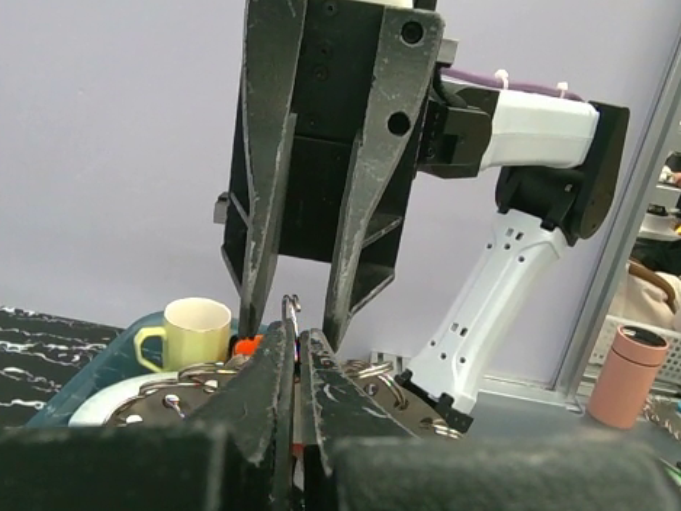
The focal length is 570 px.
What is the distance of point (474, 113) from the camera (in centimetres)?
33.6

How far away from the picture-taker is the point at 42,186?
83.1 cm

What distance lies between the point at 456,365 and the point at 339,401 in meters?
0.459

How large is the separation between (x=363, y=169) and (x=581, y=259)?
0.715 m

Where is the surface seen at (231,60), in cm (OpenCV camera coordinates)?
(-14.7, -26.2, 75.7)

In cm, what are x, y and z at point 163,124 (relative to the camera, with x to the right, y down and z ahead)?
(-25.1, -18.6, 79.1)

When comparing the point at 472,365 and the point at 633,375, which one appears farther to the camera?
the point at 633,375

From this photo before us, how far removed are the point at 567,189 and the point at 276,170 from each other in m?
0.405

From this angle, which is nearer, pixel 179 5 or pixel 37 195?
pixel 179 5

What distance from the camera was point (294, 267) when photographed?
0.850 m

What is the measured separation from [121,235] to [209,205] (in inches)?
5.97

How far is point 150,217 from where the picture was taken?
838mm

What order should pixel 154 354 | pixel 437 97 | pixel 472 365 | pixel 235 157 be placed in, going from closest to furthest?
pixel 235 157 → pixel 437 97 → pixel 472 365 → pixel 154 354

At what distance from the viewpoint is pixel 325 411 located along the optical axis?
8.3cm

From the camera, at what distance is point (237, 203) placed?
0.748 feet

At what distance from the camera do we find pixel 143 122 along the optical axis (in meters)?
0.791

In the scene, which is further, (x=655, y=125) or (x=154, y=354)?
(x=655, y=125)

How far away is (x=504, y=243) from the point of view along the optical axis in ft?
1.791

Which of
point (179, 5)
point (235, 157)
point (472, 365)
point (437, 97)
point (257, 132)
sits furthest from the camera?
point (179, 5)

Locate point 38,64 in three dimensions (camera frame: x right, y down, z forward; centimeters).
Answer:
(-42.4, -26.8, 77.2)

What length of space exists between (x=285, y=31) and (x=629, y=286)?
34.58 inches

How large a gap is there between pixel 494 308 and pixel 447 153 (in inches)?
9.53

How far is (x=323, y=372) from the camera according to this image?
0.105m
